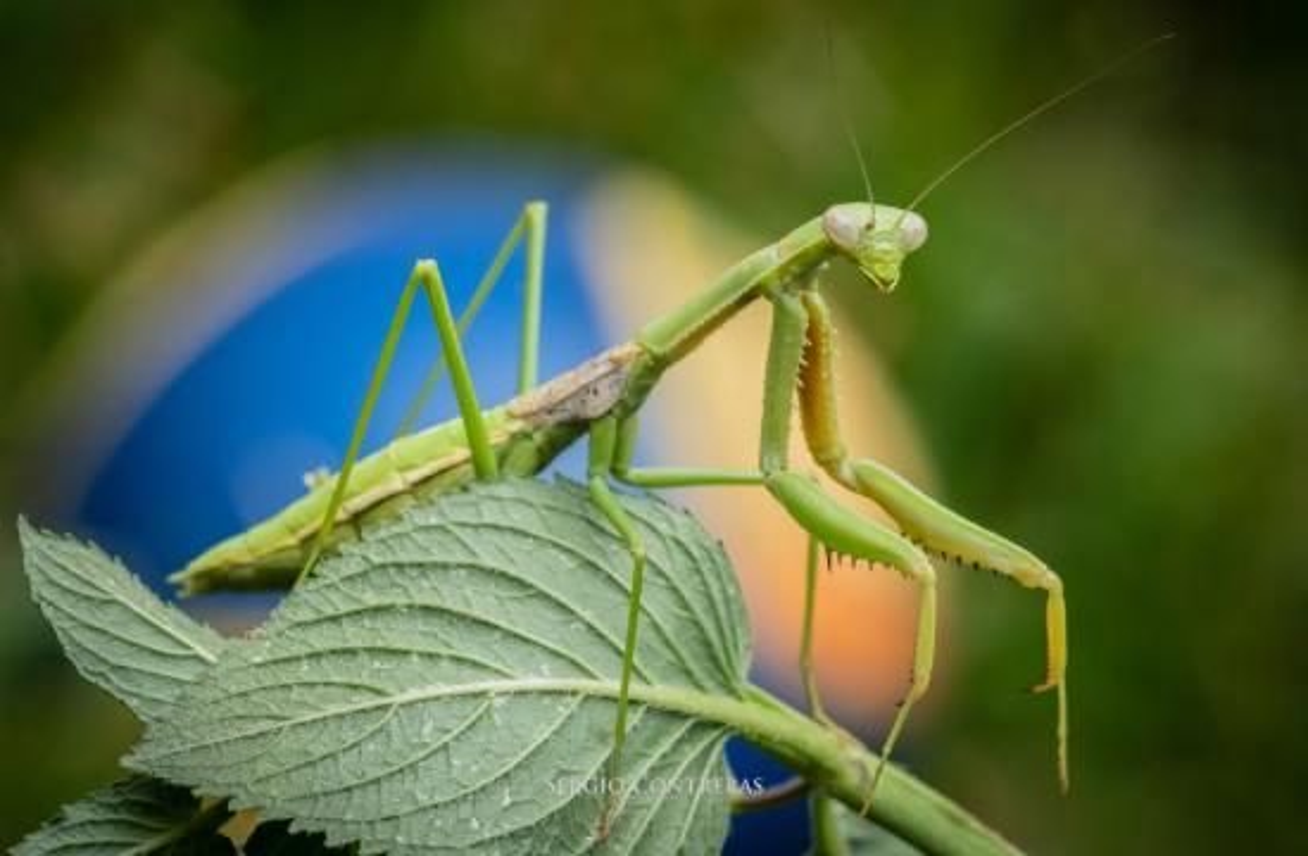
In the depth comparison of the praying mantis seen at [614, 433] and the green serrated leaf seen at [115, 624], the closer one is the green serrated leaf.
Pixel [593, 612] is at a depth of one hundred ninety-three millimetres.
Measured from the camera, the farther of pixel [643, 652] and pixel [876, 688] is pixel [876, 688].
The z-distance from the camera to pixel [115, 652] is one hundred eighty-four millimetres.
